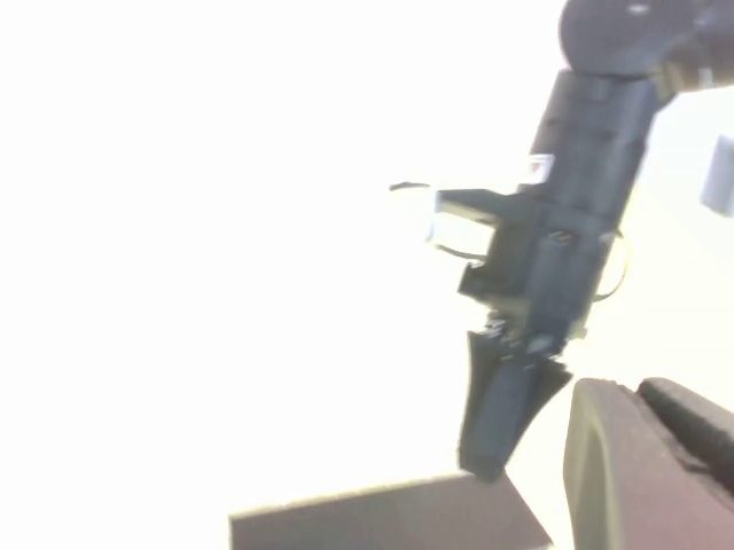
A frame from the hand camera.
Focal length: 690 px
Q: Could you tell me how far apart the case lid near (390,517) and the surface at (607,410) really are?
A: Close to 338 millimetres.
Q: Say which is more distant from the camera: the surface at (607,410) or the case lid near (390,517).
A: Looks like the case lid near (390,517).
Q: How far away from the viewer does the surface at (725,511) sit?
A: 74 millimetres.
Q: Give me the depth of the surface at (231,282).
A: I'd say 694 millimetres.
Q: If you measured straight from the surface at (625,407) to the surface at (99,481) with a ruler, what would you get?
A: About 436 millimetres apart.
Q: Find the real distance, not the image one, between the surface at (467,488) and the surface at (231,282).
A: Just about 346 millimetres.
